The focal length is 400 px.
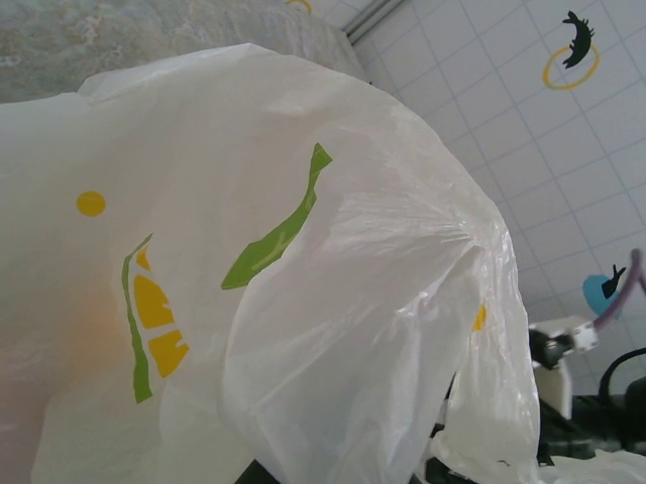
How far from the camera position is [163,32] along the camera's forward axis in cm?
39.1

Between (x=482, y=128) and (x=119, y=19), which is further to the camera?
(x=482, y=128)

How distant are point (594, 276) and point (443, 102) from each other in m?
0.41

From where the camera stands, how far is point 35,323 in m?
0.22

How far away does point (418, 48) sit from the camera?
0.76 m

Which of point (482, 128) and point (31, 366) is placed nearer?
point (31, 366)

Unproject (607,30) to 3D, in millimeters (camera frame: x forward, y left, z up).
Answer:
(605, -441, 329)

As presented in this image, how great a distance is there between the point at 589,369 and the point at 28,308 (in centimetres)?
83.3

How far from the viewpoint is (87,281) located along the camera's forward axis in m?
0.23

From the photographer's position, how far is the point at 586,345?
0.900 feet

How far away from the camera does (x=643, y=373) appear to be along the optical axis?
63.8 cm

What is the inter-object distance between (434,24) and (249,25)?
1.297ft

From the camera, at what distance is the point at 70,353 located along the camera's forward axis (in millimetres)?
225

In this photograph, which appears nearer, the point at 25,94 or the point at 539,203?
the point at 25,94

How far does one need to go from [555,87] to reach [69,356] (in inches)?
29.83

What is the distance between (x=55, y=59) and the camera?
294 millimetres

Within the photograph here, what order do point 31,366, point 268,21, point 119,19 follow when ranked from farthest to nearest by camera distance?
1. point 268,21
2. point 119,19
3. point 31,366

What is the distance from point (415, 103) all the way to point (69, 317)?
28.26 inches

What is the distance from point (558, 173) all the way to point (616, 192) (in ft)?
0.29

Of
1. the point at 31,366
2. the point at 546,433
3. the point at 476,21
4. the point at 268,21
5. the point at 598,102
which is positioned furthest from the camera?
the point at 476,21

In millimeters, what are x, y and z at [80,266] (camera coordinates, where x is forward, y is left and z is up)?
(230, 142, -13)

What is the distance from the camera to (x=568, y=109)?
64.7 cm

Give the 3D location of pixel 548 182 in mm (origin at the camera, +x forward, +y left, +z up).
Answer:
(680, -393, 107)
